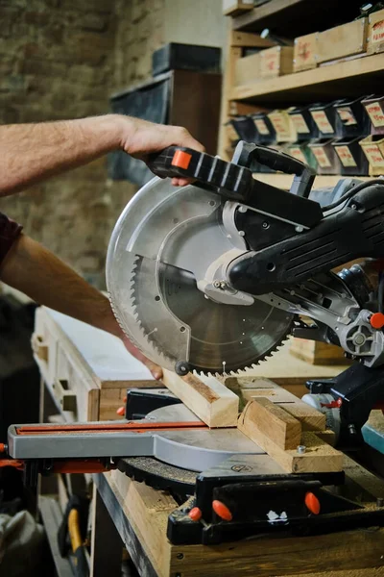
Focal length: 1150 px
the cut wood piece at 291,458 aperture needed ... 0.2 feet
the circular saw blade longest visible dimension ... 1.0 feet
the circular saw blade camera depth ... 5.8 feet
